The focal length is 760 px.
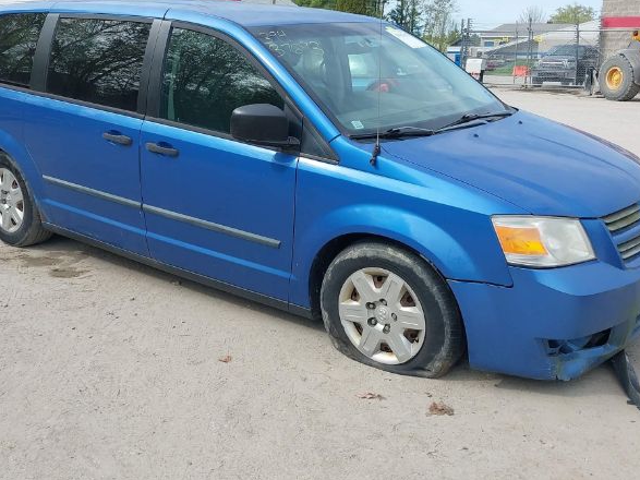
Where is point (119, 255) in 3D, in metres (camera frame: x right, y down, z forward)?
(-1.42, 0.11, 5.38)

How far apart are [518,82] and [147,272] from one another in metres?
26.4

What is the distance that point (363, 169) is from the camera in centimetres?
363

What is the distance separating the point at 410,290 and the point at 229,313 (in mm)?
1387

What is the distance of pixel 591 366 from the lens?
3511 millimetres

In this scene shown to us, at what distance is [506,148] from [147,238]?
7.18ft

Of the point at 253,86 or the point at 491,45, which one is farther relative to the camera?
the point at 491,45

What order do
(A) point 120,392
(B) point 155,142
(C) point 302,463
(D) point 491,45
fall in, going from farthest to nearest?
1. (D) point 491,45
2. (B) point 155,142
3. (A) point 120,392
4. (C) point 302,463

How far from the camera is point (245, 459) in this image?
3.09m

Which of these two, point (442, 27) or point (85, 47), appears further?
point (442, 27)

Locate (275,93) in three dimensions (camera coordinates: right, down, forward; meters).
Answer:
(-0.23, -0.77, 3.94)

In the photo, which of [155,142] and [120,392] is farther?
[155,142]

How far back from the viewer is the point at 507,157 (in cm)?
377

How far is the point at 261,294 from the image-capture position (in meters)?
4.22

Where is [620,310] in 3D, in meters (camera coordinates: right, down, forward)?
(1.35, 0.31, 3.42)

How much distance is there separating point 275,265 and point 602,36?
1122 inches

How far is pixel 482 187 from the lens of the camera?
3416 mm

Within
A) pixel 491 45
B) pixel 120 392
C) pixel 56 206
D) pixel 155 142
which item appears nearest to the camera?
pixel 120 392

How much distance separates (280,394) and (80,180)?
2.19 meters

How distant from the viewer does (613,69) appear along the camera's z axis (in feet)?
69.2

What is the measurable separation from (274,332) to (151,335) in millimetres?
685

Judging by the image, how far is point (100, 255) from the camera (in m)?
5.60

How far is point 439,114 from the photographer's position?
429 centimetres
